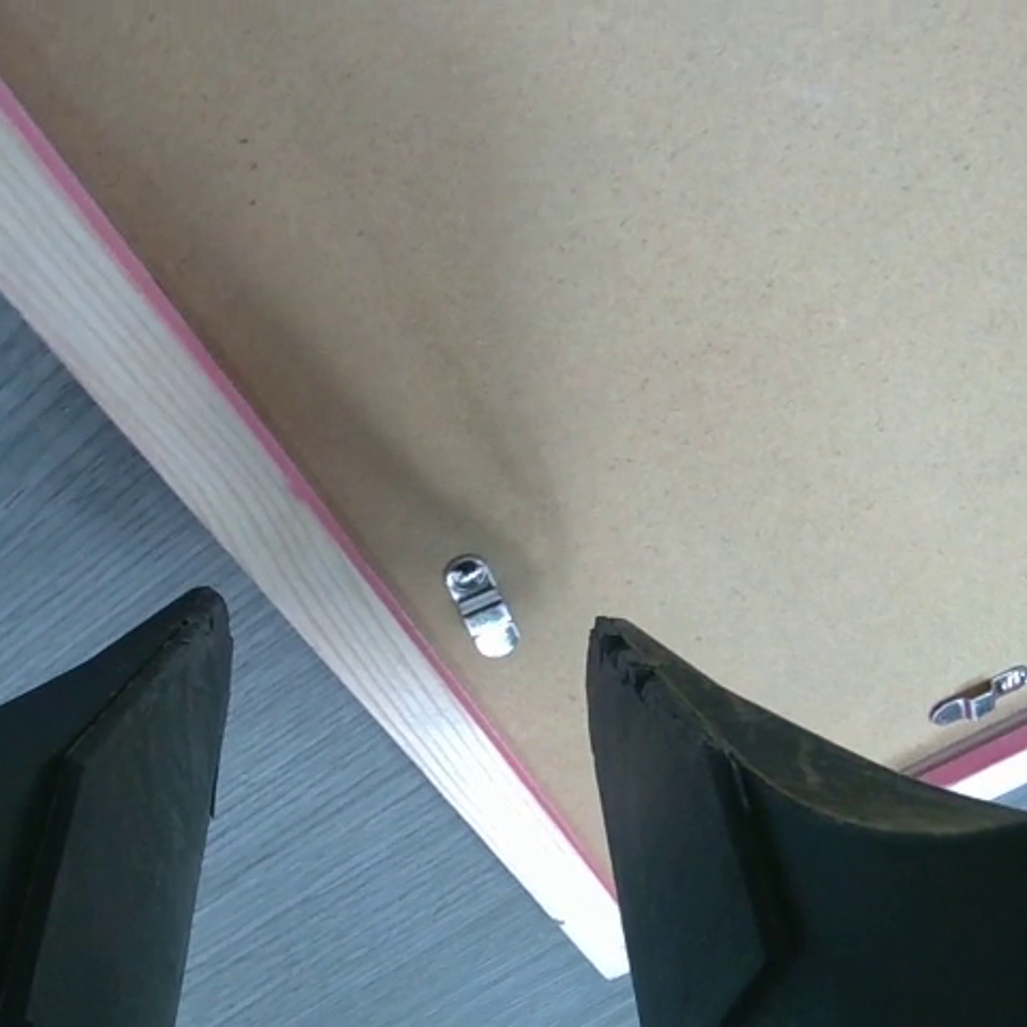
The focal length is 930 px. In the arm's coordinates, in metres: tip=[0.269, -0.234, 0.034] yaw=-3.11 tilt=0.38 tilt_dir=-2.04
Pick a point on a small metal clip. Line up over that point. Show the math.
Small metal clip: pixel (471, 583)
Going straight down, the gripper lands at: (396, 580)
Error right in the picture ≈ 0.014 m
Error up in the picture ≈ -0.005 m
Picture right, in the arm's axes = (cos(yaw), sin(yaw)) = (cos(-3.11), sin(-3.11)) = (-1.000, -0.032)
Picture up, in the arm's axes = (-sin(yaw), cos(yaw)) = (0.032, -1.000)
Move = error right × picture right + error up × picture up = 0.014 × (-1.000, -0.032) + (-0.005) × (0.032, -1.000) = (-0.014, 0.005) m
Goal = tip + move = (0.269, -0.234) + (-0.014, 0.005) = (0.255, -0.229) m
Length of the move = √((-0.014)² + 0.005²) = 0.015 m
Already lined up (within 0.02 m)? 0.015 < 0.02, so yes
